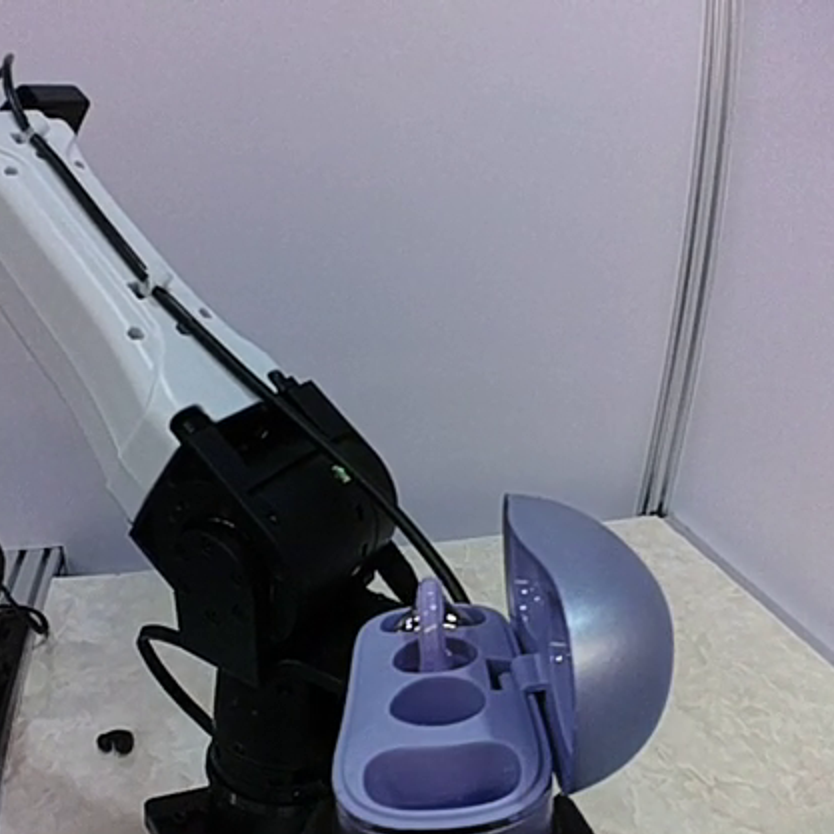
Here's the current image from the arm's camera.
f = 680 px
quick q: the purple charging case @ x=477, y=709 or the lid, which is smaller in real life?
The lid
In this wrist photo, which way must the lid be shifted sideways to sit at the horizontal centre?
Left
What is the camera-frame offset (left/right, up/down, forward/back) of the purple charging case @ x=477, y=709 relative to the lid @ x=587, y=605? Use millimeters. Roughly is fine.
Left 15 mm, down 15 mm and forward 1 mm
